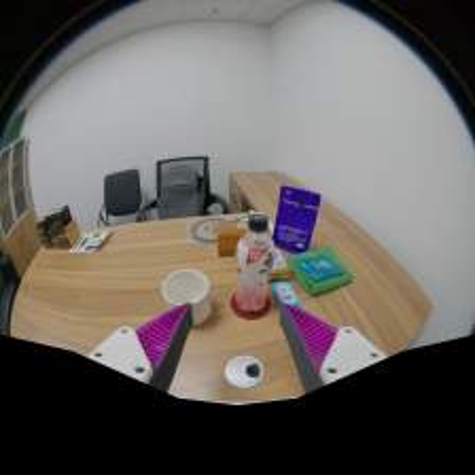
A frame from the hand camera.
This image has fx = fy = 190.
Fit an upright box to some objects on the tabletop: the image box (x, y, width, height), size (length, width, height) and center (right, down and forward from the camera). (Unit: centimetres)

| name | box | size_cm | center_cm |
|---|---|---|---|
| white mug | [161, 269, 51, 55] | [9.0, 8.9, 9.0] | [-9.9, 12.7, 34.5] |

